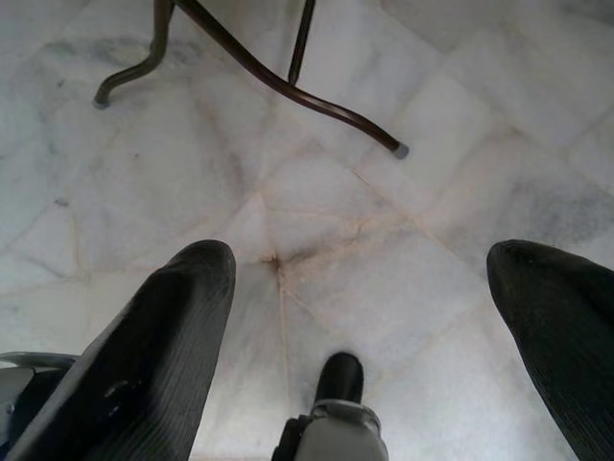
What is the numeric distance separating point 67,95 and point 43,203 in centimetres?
25.1

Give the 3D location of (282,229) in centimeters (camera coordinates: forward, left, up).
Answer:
(69.5, 4.4, -0.3)

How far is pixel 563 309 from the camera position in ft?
0.237

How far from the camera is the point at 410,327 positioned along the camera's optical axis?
63.2 centimetres

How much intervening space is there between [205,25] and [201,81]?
1.040 ft

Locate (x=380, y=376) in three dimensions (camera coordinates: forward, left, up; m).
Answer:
(0.621, -0.117, -0.238)

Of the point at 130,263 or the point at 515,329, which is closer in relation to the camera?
the point at 515,329

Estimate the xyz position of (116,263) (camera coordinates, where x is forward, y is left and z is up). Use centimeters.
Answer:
(72.6, 35.7, -6.7)

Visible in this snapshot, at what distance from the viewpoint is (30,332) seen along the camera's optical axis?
723 mm

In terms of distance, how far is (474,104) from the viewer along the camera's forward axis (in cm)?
72.3

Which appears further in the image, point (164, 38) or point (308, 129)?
point (308, 129)

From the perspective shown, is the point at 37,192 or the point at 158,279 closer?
the point at 158,279

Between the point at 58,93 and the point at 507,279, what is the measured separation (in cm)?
102.9

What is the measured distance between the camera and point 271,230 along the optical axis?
27.43 inches

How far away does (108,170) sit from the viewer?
79.0 cm

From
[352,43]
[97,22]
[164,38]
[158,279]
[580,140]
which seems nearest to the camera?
[158,279]

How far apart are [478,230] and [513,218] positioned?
0.209 feet

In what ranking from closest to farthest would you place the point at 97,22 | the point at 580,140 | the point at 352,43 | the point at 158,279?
the point at 158,279
the point at 580,140
the point at 352,43
the point at 97,22

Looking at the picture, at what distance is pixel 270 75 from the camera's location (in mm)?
583

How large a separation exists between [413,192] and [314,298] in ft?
0.830

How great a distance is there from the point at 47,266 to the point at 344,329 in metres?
0.583

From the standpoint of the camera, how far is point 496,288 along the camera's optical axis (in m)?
0.098

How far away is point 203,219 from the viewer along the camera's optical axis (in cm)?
72.0
